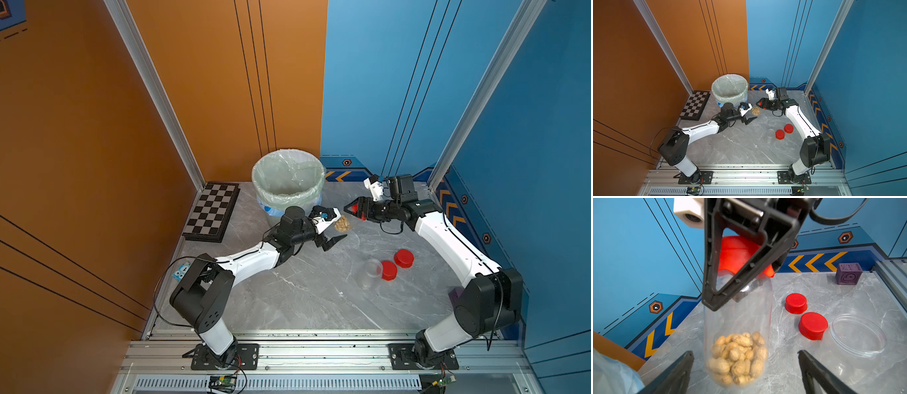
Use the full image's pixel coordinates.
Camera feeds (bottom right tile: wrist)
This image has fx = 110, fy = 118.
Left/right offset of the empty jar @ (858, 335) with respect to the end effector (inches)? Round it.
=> Around 7 in to the right.
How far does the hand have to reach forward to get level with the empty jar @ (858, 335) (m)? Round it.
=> 0.06 m forward.
